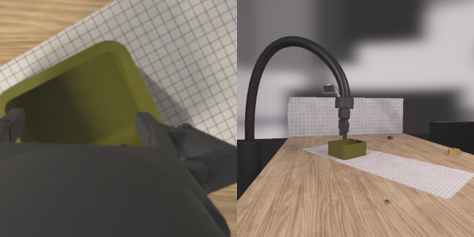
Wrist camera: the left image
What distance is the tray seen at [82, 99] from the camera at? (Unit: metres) 0.228 metres
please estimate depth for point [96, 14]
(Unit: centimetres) 21.1 centimetres
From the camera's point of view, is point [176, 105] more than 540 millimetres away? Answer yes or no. no
